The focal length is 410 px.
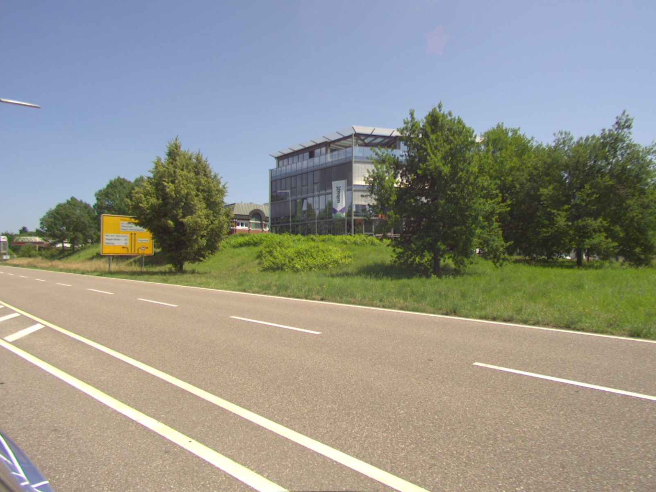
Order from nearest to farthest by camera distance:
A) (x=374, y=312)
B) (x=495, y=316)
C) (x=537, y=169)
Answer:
1. (x=495, y=316)
2. (x=374, y=312)
3. (x=537, y=169)

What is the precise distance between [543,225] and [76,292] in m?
31.8

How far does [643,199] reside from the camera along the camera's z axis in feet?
96.9

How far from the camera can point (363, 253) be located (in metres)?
33.0

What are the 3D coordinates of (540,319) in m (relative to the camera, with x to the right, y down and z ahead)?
(4.23, 1.43, 8.13)

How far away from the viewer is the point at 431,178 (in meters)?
24.4

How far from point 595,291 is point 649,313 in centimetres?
526

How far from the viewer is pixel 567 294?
12.8m

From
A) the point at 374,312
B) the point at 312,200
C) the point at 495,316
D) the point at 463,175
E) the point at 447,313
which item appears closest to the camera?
the point at 495,316

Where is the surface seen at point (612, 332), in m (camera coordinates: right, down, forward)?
(4.97, 1.46, 7.10)

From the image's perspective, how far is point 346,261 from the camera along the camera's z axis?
2988 cm

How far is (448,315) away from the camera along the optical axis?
9.42m

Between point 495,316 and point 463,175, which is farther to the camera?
point 463,175

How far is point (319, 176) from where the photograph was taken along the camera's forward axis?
172ft

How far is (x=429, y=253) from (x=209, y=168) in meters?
18.8

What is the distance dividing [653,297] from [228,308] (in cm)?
1197

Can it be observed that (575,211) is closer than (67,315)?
No

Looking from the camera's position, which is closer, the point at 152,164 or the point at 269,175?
the point at 152,164

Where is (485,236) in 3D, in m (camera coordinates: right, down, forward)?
(8.74, -0.52, 22.70)

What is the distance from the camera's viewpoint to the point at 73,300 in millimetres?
14175

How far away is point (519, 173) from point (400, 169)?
15.3 meters

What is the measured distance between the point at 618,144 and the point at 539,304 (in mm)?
25222

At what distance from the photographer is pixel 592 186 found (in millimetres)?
29217
